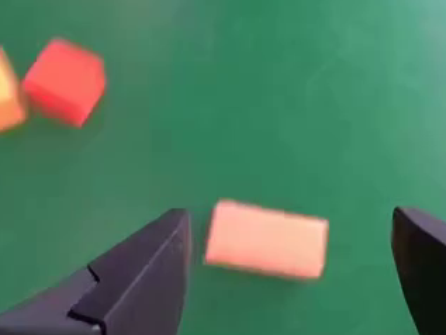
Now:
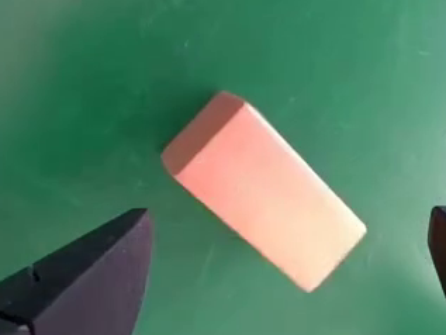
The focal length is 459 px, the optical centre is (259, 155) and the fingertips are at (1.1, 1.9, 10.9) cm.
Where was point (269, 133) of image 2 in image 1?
[241, 207]
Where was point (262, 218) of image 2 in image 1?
[261, 252]
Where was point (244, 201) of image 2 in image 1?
[247, 249]
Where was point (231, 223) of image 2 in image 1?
[243, 264]
